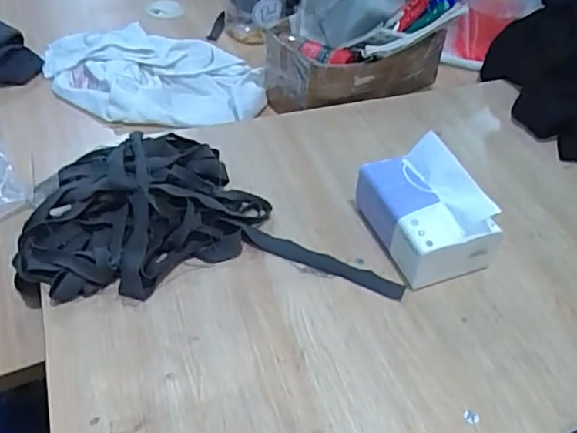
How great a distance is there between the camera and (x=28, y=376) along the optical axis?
0.483 m

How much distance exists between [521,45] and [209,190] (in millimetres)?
501

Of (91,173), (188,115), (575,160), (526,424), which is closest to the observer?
(526,424)

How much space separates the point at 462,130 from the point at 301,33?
9.95 inches

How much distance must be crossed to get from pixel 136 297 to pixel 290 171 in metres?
0.220

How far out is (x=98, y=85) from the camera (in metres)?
0.738

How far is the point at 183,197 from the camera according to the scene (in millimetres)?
520

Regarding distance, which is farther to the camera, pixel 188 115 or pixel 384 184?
pixel 188 115

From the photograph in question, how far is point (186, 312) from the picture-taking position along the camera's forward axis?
0.485 m

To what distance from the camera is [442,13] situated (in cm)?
69.5

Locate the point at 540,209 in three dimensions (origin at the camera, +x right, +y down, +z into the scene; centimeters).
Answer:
(27.0, -0.7, 61.3)

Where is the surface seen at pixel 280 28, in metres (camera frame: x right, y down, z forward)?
(-0.011, -0.248, 0.759)

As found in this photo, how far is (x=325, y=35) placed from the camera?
0.773m

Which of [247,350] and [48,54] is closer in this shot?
[247,350]

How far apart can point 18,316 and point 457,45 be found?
2.309 ft

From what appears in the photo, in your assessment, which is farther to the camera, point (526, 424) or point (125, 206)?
point (125, 206)

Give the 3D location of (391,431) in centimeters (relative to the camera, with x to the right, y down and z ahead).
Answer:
(7.7, 16.0, 42.5)

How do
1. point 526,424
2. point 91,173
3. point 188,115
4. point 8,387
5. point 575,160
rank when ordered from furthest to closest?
point 188,115 > point 575,160 > point 91,173 > point 8,387 > point 526,424

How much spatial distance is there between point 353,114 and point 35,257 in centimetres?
39.7

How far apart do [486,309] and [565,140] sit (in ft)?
0.899

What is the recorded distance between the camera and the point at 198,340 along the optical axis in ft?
1.532

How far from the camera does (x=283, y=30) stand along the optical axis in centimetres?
77.2

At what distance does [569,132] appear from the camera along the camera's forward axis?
665 mm
